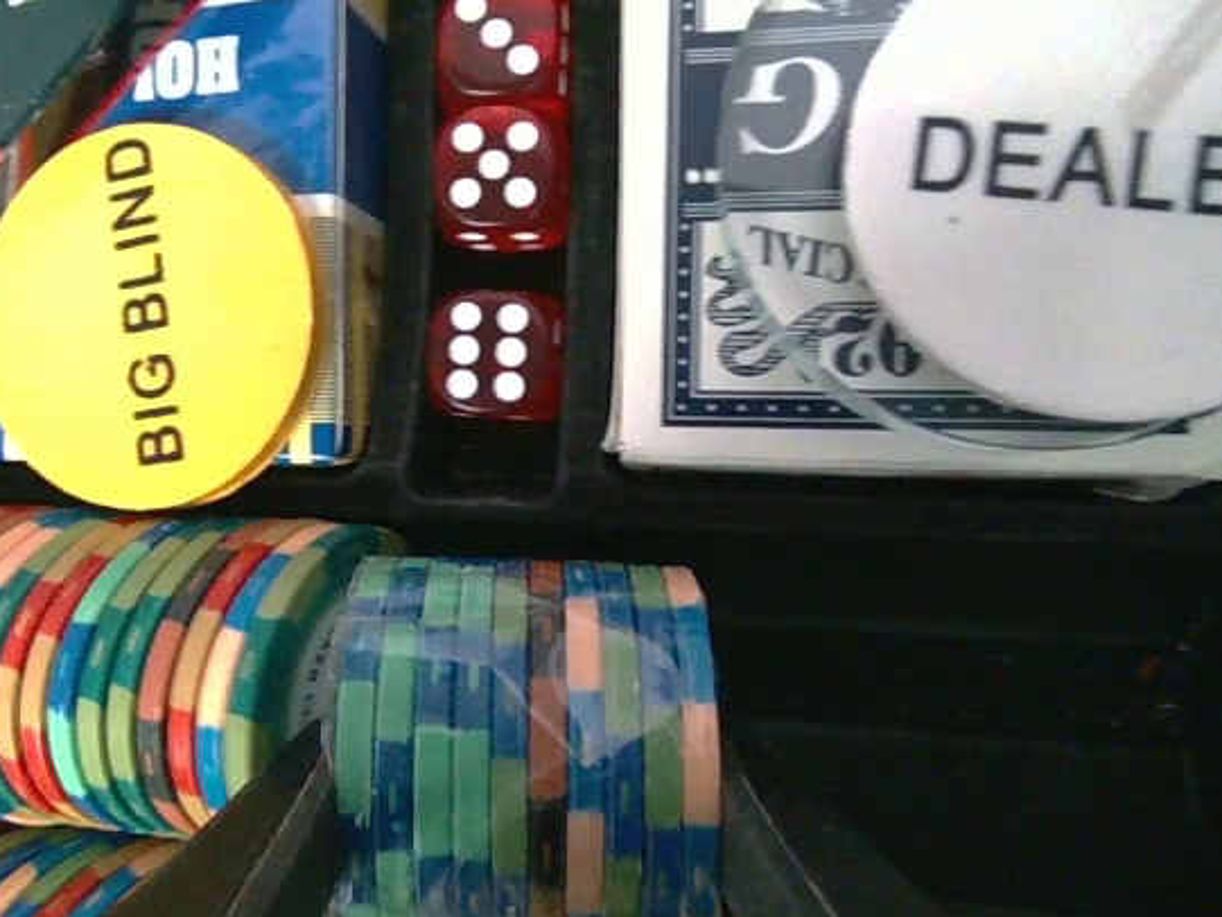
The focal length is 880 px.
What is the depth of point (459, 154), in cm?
11.0
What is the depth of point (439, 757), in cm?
7.8
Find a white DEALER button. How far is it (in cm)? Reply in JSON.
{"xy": [1044, 136], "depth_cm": 7.9}
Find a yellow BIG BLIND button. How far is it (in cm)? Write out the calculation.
Location: (150, 306)
Edges: (149, 125), (149, 509)
Apparent span = 509 − 125 = 384 px
Actual span ≈ 4.6 cm
Depth = focal length × actual span / apparent span = 880 × 4.6 / 384 = 10.5 cm
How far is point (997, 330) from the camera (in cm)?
8.0
